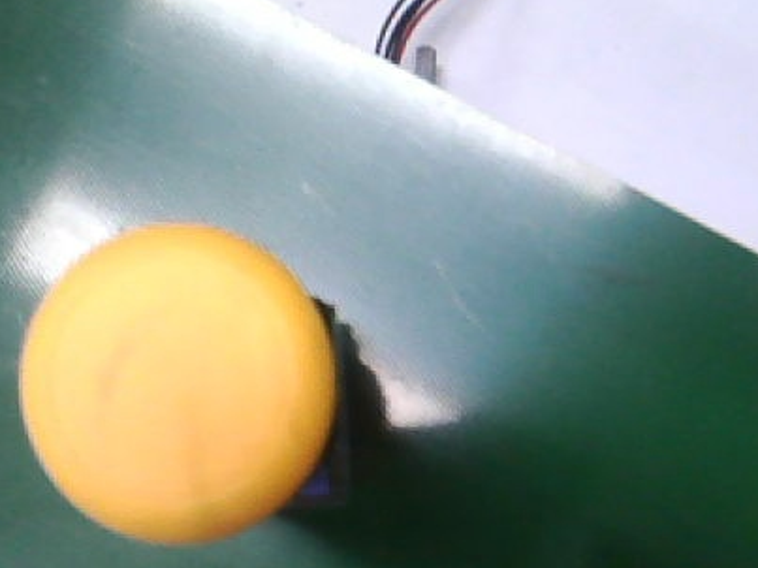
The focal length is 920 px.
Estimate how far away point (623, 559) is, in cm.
17.8
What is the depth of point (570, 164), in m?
0.181
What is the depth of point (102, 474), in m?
0.107
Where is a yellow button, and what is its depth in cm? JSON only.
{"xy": [177, 358], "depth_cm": 10.7}
